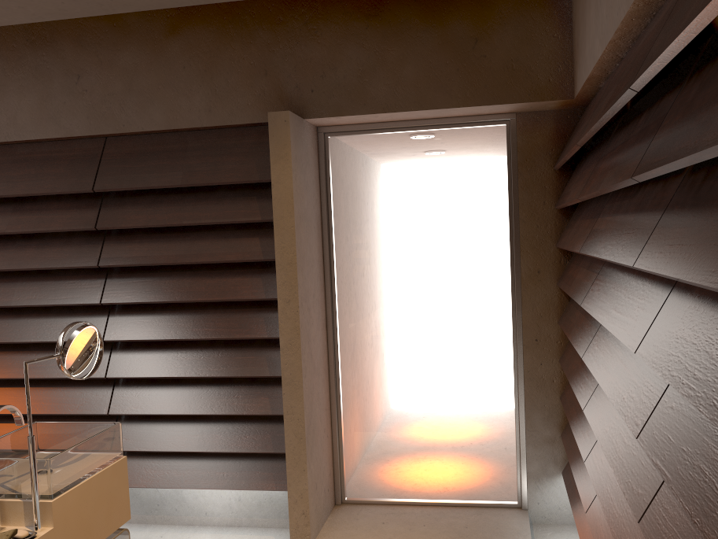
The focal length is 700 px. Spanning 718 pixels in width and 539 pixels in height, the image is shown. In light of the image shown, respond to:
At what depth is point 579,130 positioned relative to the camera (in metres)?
2.75

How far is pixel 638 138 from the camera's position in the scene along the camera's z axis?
171 cm

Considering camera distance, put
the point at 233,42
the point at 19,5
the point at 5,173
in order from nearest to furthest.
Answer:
the point at 19,5, the point at 233,42, the point at 5,173

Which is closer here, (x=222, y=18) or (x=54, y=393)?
(x=222, y=18)

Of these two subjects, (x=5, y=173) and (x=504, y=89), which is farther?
(x=5, y=173)

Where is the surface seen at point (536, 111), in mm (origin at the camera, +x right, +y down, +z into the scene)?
(869, -772, 3405)

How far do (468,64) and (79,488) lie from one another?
2.36m

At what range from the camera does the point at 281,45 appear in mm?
3375

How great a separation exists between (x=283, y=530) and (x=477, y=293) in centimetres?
158

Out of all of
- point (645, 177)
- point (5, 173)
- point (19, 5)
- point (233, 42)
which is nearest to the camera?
point (645, 177)

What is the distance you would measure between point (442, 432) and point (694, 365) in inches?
101

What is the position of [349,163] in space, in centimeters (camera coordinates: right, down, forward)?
(-5, -55, 363)

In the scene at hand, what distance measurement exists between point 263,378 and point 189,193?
1.00 meters

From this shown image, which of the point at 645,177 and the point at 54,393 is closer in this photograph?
the point at 645,177

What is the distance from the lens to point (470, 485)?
3.60 metres

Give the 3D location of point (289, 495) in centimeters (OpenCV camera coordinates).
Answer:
(-32, 105, 323)

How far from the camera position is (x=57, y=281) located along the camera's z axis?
12.0 ft

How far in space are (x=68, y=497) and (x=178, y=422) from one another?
1441 mm

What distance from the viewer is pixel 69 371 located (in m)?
2.19

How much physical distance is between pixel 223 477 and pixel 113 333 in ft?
3.01

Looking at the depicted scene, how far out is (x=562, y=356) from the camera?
3399mm

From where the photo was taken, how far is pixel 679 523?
1.33 meters

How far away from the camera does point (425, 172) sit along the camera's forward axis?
3.55 metres
